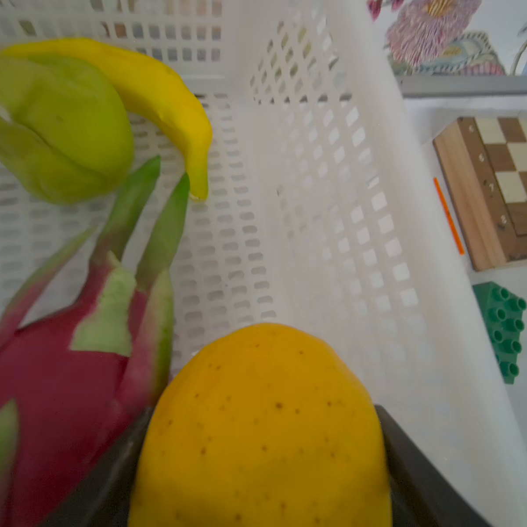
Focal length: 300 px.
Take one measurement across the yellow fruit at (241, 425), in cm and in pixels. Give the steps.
Physical size ~ 6.1 cm
Edge pixels: (149, 425), (380, 425)
Size in the image = 380 - 149 = 231 px
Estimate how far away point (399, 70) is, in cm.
31.8
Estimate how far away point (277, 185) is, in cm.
21.3
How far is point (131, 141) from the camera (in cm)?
17.1
